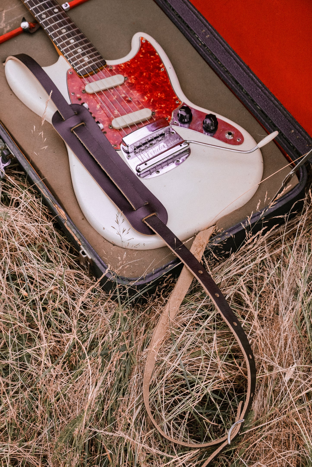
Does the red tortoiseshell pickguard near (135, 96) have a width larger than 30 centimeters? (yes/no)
no
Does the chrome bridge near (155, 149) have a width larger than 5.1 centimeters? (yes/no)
yes
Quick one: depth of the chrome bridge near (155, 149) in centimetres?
83.0 centimeters from the camera.
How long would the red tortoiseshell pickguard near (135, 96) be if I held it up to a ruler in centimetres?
Around 28.7 centimeters long.
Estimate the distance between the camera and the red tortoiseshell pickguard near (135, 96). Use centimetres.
It's about 88.6 centimeters away.
